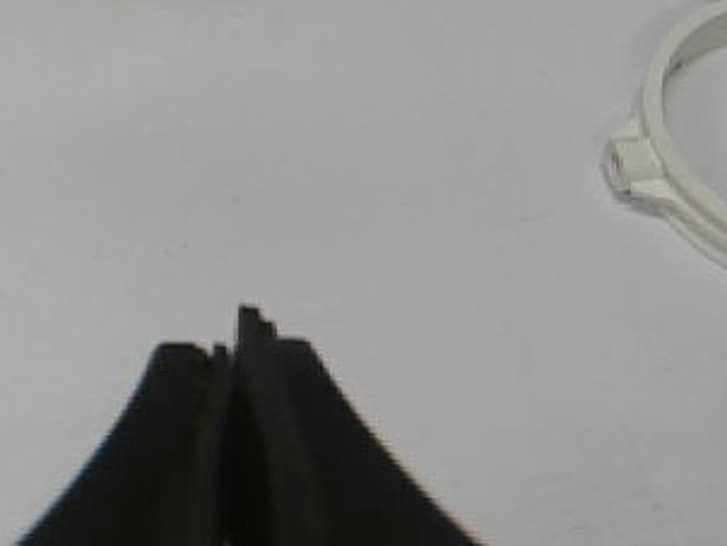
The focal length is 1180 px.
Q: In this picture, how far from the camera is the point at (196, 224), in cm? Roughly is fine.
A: I'd say 39 centimetres.
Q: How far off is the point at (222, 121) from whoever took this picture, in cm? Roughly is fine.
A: Close to 42 centimetres.
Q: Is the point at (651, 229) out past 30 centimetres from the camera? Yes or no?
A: yes
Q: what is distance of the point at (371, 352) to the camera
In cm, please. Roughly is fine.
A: 37 centimetres.
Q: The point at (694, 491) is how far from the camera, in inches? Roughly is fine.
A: I'd estimate 14 inches.
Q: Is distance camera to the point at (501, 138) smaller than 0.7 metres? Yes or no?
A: yes
